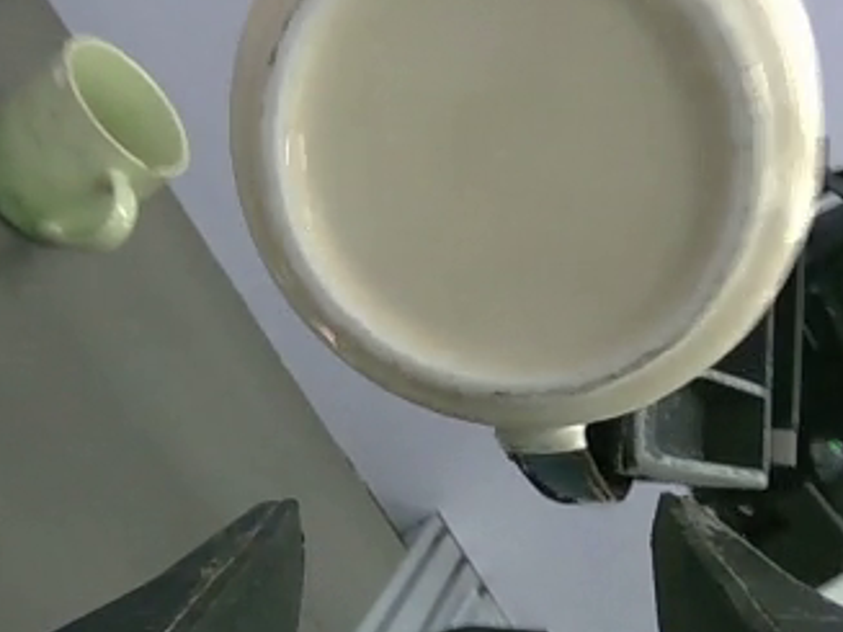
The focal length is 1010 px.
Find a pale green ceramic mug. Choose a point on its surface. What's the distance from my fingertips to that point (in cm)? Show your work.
Where the fingertips would meet: at (473, 523), depth ≈ 14.9 cm
Pale green ceramic mug: at (83, 140), depth ≈ 52.6 cm
Forward = object depth - fingertip depth = 52.6 - 14.9 = 37.7 cm
Right of the fingertips ≈ -20.2 cm
Down from the fingertips ≈ -15.2 cm
Distance = √(forward² + right² + down²) = √(37.7² + (-20.2)² + (-15.2)²) = 45.4 cm
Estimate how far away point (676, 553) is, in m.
0.128
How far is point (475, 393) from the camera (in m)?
0.150
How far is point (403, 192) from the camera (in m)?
0.148
